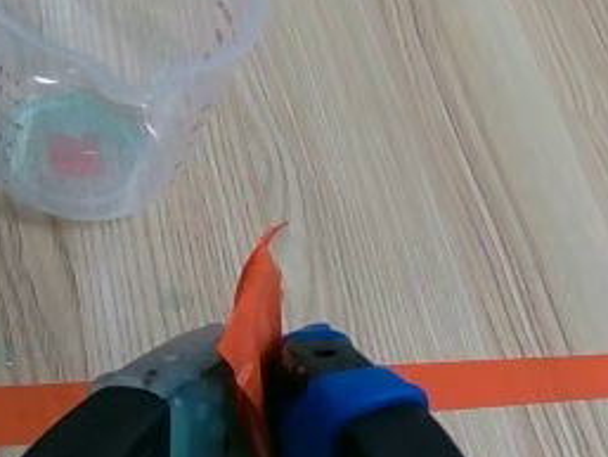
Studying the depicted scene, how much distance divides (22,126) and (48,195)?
33mm

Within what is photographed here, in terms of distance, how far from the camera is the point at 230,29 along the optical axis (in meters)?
0.317

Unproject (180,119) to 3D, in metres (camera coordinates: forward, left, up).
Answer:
(0.297, 0.038, 0.033)

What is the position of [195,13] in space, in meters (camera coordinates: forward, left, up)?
(0.349, 0.039, 0.077)

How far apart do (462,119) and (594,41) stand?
0.418 ft

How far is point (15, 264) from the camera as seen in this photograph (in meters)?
0.320

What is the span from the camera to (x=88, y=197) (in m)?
0.325

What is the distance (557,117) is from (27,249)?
0.275 meters

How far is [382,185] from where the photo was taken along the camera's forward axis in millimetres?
402

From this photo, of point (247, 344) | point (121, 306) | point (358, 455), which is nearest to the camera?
point (358, 455)

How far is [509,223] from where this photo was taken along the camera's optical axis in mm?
417

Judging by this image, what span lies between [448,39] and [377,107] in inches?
2.86

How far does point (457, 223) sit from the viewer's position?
1.330 ft

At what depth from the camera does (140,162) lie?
1.027ft

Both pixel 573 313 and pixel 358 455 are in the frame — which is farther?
pixel 573 313

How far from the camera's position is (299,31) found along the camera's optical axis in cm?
43.8

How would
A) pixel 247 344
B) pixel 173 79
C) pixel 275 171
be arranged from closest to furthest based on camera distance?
pixel 247 344
pixel 173 79
pixel 275 171

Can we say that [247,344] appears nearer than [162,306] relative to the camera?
Yes

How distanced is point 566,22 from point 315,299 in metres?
0.260

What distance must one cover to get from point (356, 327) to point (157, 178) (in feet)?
0.303

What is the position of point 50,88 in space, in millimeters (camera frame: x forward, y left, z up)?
(273, 71, 39)

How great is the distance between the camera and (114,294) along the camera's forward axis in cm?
32.6
